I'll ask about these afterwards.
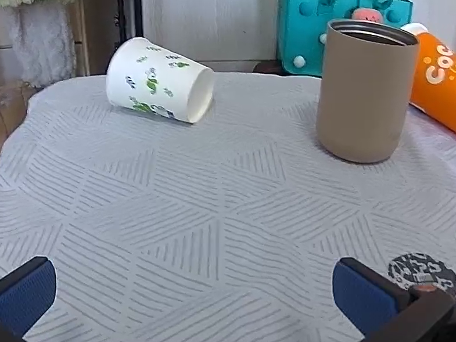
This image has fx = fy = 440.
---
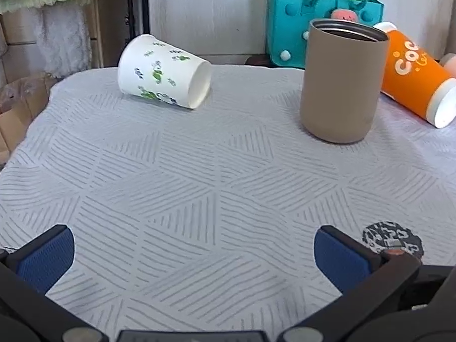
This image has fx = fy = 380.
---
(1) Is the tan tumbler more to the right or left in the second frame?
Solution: right
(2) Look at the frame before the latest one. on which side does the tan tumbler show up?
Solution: right
